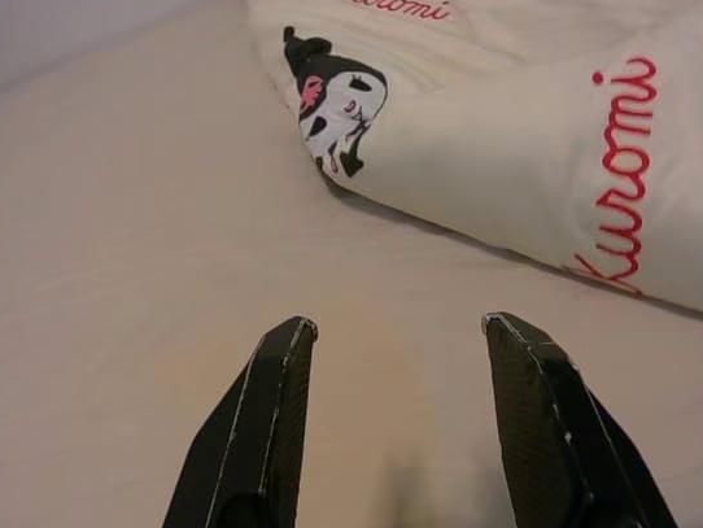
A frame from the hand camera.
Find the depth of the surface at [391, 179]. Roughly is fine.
39cm
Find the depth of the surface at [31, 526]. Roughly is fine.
34cm
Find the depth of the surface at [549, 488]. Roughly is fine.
8cm
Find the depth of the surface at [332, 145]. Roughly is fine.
42cm
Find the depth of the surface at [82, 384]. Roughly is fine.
40cm
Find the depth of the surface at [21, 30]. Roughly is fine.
88cm
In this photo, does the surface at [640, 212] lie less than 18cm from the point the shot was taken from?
No
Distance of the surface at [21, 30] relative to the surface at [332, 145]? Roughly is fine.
75cm
